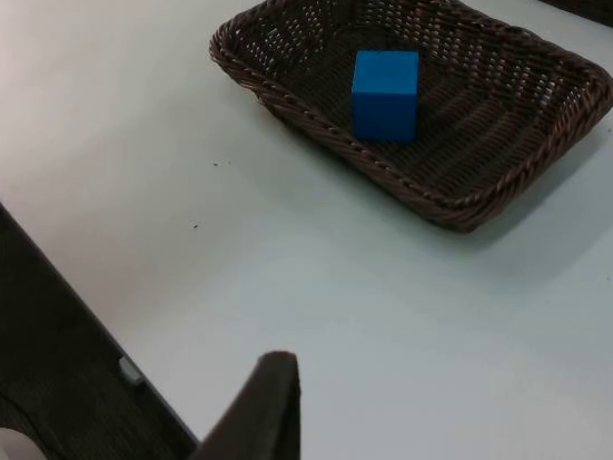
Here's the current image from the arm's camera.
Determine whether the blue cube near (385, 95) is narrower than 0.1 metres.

yep

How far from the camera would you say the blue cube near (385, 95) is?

Roughly 0.512 metres from the viewpoint.

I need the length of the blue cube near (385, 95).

Roughly 0.071 metres.

